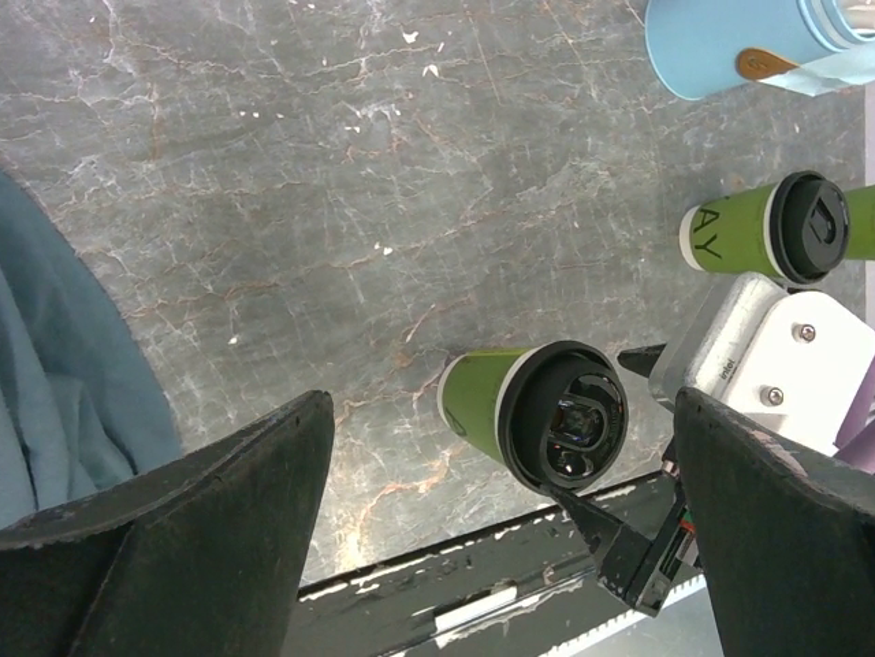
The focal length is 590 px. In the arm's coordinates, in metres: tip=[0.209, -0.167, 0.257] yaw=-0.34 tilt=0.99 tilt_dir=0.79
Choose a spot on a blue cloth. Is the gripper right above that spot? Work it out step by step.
Blue cloth: at (45, 418)
Where the gripper would land: (280, 355)
Gap right in the image ≈ -0.107 m
Gap up in the image ≈ -0.016 m
Image right, in the arm's axes = (cos(yaw), sin(yaw)) = (cos(-0.34), sin(-0.34)) = (0.943, -0.333)
Image up, in the arm's axes = (-sin(yaw), cos(yaw)) = (0.333, 0.943)
Move = gap right × image right + gap up × image up = -0.107 × (0.943, -0.333) + (-0.016) × (0.333, 0.943) = (-0.106, 0.021) m
Goal = tip + move = (0.209, -0.167) + (-0.106, 0.021) = (0.103, -0.146) m
Length of the move = √((-0.106)² + 0.021²) = 0.108 m
Lined up (within 0.02 m)? 0.108 ≥ 0.02, so no
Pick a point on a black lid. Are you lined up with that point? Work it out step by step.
Black lid: at (811, 208)
Where the gripper would land: (280, 355)
Gap right in the image ≈ 0.353 m
Gap up in the image ≈ 0.102 m
Image right, in the arm's axes = (cos(yaw), sin(yaw)) = (cos(-0.34), sin(-0.34)) = (0.943, -0.333)
Image up, in the arm's axes = (-sin(yaw), cos(yaw)) = (0.333, 0.943)
Move = gap right × image right + gap up × image up = 0.353 × (0.943, -0.333) + 0.102 × (0.333, 0.943) = (0.367, -0.021) m
Goal = tip + move = (0.209, -0.167) + (0.367, -0.021) = (0.576, -0.188) m
Length of the move = √(0.367² + (-0.021)²) = 0.368 m
Lined up (within 0.02 m)? 0.368 ≥ 0.02, so no
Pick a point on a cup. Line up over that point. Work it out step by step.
Cup: at (770, 232)
Where the gripper would land: (280, 355)
Gap right in the image ≈ 0.340 m
Gap up in the image ≈ 0.086 m
Image right, in the arm's axes = (cos(yaw), sin(yaw)) = (cos(-0.34), sin(-0.34)) = (0.943, -0.333)
Image up, in the arm's axes = (-sin(yaw), cos(yaw)) = (0.333, 0.943)
Move = gap right × image right + gap up × image up = 0.340 × (0.943, -0.333) + 0.086 × (0.333, 0.943) = (0.349, -0.032) m
Goal = tip + move = (0.209, -0.167) + (0.349, -0.032) = (0.558, -0.199) m
Length of the move = √(0.349² + (-0.032)²) = 0.350 m
Already lined up (within 0.02 m)? 0.350 ≥ 0.02, so no
